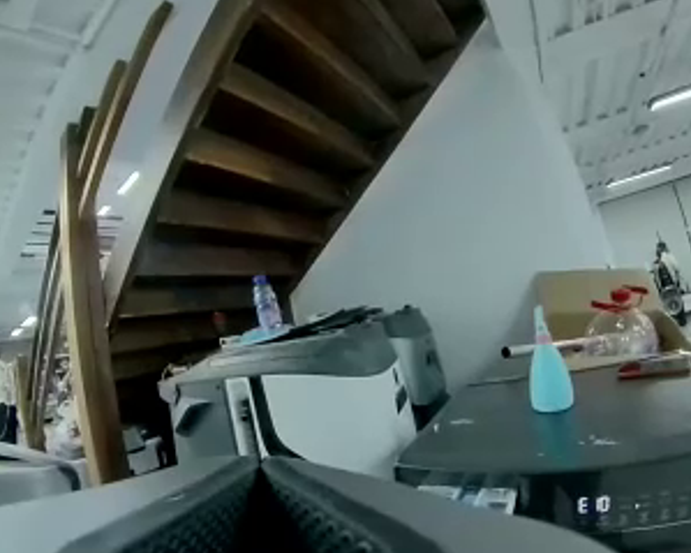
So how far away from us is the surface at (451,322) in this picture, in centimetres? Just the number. 198
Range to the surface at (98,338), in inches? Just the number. 52
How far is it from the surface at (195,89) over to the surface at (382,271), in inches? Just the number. 58
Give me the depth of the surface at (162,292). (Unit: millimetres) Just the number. 1658
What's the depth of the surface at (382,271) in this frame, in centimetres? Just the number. 216
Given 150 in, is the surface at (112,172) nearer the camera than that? yes
